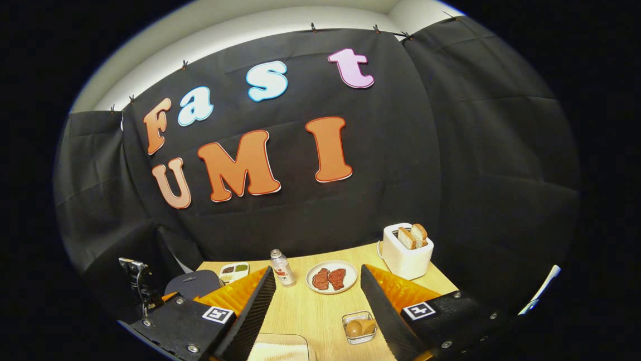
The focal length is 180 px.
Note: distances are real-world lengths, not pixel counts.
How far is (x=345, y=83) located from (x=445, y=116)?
20.23 inches

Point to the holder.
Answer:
(359, 327)

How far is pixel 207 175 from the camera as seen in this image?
2.388 ft

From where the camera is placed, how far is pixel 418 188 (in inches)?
31.79

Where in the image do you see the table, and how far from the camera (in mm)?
(312, 314), 417 mm

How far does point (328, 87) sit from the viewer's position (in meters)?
0.694

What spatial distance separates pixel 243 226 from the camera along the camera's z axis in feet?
2.617

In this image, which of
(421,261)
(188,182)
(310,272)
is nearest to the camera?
(421,261)

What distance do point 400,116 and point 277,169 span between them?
63.2cm

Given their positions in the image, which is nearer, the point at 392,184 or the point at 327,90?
the point at 327,90

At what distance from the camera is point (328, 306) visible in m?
0.452

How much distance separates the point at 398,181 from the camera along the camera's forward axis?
0.795 meters

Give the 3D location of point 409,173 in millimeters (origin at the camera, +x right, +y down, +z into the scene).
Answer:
(431, -44, 790)

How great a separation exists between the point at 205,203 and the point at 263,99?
635mm

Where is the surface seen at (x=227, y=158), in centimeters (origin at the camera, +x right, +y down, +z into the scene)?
(-41.2, -11.5, 71.6)

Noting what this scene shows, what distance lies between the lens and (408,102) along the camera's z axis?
72.2 cm

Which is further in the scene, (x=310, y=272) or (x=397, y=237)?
(x=310, y=272)

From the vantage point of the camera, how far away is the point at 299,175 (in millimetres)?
766

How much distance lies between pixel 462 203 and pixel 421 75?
782 mm
